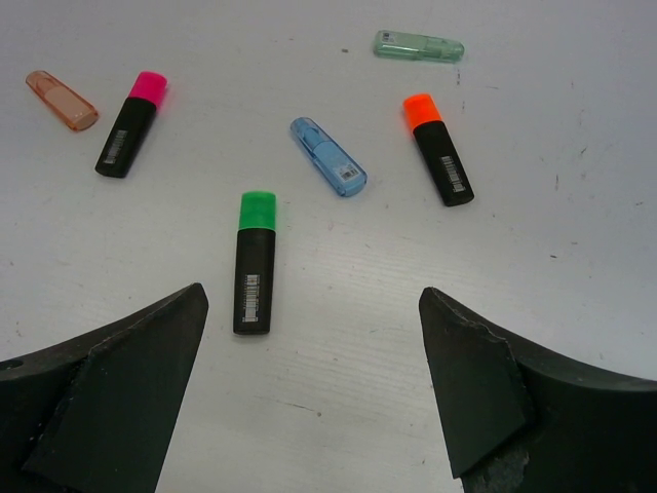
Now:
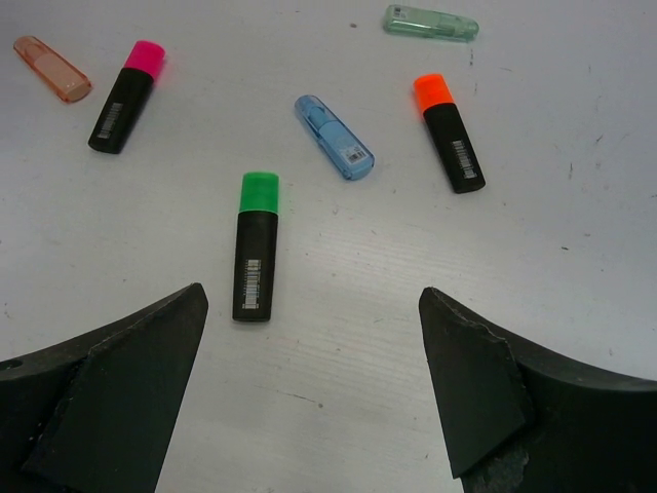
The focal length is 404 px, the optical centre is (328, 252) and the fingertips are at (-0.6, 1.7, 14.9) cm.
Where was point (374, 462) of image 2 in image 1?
[372, 469]
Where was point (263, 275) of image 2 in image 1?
[262, 289]
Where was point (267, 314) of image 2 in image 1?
[266, 327]
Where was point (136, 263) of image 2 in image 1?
[140, 281]
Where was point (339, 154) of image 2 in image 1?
[333, 172]
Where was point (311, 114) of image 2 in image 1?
[306, 135]
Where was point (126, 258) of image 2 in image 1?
[131, 276]
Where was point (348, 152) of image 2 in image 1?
[342, 170]
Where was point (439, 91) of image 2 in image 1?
[428, 110]
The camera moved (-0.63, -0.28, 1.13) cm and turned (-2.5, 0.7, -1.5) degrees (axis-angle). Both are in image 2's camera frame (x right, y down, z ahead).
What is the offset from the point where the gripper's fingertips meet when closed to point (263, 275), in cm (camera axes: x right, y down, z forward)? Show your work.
Match in image 1: (262, 289)
Lens distortion: small
With the camera's turn undone = (262, 289) rotated by (2.5, -0.7, 1.5) degrees = (256, 270)
Parallax in x = 256 - 263 = -7 px, too small to triangulate
Estimated depth ≈ 25.7 cm
Right of the camera = (x - centre x) * depth / focal length = (263 - 328) * 25.7 / 404 = -4.1 cm
Down from the camera = (y - centre y) * depth / focal length = (275 - 252) * 25.7 / 404 = 1.5 cm
From the fingertips = (right, down, depth) - fingertips = (-4.1, 1.5, 25.7) - (-0.6, 1.7, 14.9) = (-3.5, -0.2, 10.8) cm
Is that point where the fingertips would close? no
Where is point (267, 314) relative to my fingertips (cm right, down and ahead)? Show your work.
Match in image 1: (266, 327)
Lens distortion: small
With the camera's turn undone = (266, 327) rotated by (2.5, -0.7, 1.5) degrees = (260, 307)
Parallax in x = 260 - 267 = -7 px, too small to triangulate
Estimated depth ≈ 25.1 cm
Right of the camera = (x - centre x) * depth / focal length = (267 - 328) * 25.1 / 404 = -3.8 cm
Down from the camera = (y - centre y) * depth / focal length = (314 - 252) * 25.1 / 404 = 3.9 cm
From the fingertips = (right, down, depth) - fingertips = (-3.8, 3.9, 25.1) - (-0.6, 1.7, 14.9) = (-3.2, 2.2, 10.2) cm
Is that point where the fingertips would close? no
